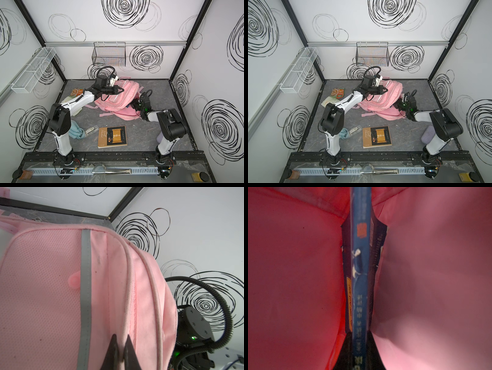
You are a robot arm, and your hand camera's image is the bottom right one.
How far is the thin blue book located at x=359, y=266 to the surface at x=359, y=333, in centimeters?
approx. 4.1 centimeters
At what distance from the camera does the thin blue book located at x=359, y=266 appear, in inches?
approx. 2.3 inches
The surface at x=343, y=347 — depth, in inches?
approx. 2.7 inches
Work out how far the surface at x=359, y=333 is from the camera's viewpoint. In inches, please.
approx. 2.6 inches
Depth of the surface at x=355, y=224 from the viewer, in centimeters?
approx. 5.3 centimeters
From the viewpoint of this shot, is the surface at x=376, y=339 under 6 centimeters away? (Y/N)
N
